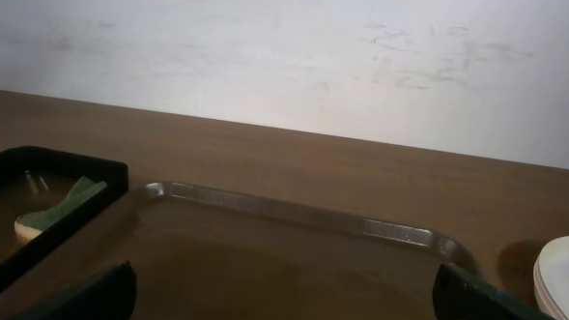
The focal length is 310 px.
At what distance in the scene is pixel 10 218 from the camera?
14.01 inches

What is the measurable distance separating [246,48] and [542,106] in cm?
52.9

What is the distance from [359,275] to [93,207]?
0.30 metres

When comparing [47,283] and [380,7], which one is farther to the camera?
[380,7]

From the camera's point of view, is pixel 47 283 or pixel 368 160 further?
pixel 368 160

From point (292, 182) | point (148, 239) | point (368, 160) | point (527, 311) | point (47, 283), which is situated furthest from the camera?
point (368, 160)

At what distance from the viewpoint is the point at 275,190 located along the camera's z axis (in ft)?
1.46

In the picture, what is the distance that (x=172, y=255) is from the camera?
0.33 meters

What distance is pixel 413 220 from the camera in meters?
0.40

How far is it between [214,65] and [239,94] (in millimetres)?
73

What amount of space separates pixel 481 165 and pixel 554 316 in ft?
1.10

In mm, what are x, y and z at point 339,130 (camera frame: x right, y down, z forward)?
(110, -58, 628)

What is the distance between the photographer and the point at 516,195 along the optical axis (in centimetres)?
47.4

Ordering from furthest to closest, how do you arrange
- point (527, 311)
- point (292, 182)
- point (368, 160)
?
point (368, 160) > point (292, 182) > point (527, 311)

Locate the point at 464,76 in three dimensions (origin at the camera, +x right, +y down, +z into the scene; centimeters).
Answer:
(30.8, -14.3, 53.7)

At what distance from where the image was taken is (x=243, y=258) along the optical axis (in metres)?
0.33

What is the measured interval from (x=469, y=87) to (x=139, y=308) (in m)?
0.58

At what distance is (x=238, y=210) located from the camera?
15.78 inches

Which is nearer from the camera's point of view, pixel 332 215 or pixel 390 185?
pixel 332 215

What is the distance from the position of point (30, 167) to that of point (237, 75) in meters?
0.37

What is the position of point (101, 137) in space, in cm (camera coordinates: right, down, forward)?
(-33.0, -4.0, 56.1)

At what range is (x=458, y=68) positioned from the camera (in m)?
0.53

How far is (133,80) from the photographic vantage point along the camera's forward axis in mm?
679
